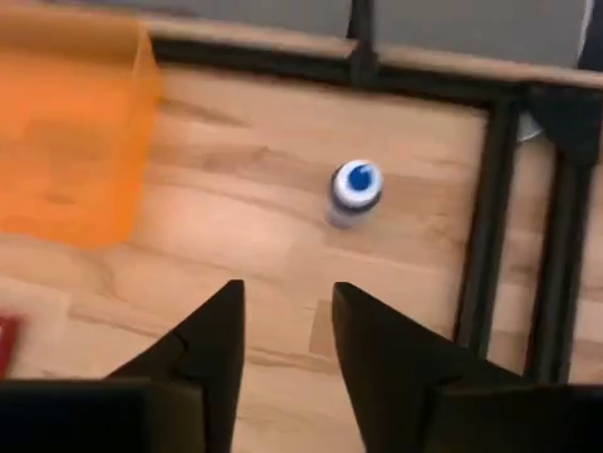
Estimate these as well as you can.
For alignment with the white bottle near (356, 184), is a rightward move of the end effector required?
yes
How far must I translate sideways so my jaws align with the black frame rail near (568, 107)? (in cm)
right by 23.5 centimetres
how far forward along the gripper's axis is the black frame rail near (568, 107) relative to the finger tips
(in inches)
roughly 9.2 inches
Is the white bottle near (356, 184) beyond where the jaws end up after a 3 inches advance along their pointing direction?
yes
